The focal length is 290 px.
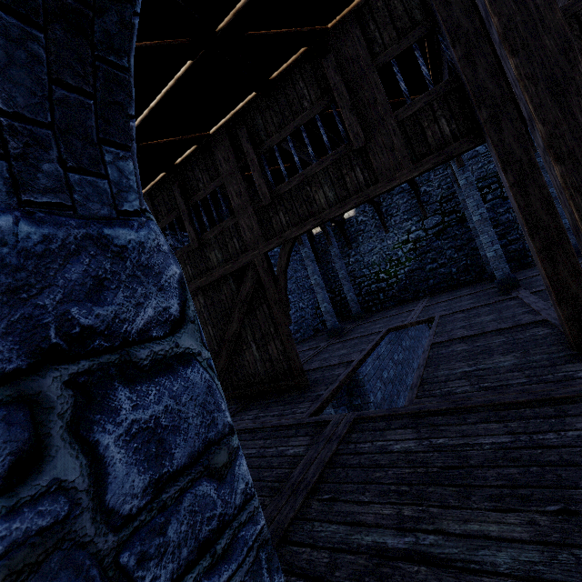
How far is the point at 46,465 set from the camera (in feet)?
2.84

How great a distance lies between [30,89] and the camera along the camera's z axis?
1080 millimetres

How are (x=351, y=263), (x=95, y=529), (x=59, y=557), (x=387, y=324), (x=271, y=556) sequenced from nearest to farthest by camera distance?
(x=59, y=557) < (x=95, y=529) < (x=271, y=556) < (x=387, y=324) < (x=351, y=263)

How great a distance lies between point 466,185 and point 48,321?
1095 centimetres

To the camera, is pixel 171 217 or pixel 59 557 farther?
pixel 171 217

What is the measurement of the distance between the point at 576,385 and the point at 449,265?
42.5 feet

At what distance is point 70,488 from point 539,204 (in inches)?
195

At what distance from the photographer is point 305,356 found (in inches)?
396

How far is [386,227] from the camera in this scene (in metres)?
15.8

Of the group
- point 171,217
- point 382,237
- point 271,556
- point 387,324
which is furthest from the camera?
point 382,237

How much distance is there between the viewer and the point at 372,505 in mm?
2355

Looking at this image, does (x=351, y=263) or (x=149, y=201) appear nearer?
(x=149, y=201)

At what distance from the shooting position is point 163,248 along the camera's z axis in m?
1.47

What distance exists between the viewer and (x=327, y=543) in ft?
7.03

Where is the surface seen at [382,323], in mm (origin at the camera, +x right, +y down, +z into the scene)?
(3568, 1260, 11359)

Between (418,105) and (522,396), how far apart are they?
4.15 meters

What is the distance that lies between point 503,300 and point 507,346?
406cm

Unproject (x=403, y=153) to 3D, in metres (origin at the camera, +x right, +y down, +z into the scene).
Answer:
(1.76, -2.15, 4.55)

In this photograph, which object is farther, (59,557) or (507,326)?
(507,326)

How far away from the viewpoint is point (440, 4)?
3863 mm

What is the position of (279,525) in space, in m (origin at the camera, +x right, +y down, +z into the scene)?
(-0.10, 1.97, 2.45)

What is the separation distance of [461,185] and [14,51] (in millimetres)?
10756

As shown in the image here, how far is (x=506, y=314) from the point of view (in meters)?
6.49
